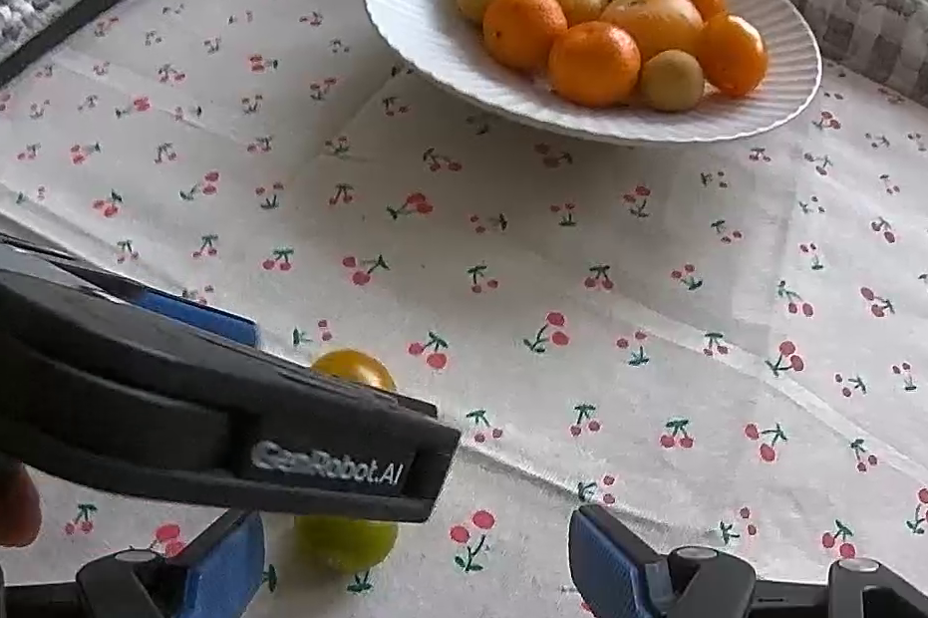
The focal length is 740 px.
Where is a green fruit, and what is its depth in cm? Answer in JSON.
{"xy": [352, 545], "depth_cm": 19.2}
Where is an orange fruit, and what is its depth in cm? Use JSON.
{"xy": [596, 64], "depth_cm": 27.6}
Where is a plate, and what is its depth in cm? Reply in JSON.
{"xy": [413, 10], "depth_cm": 31.2}
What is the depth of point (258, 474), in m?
0.10
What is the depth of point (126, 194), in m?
0.29
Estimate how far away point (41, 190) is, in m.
0.29
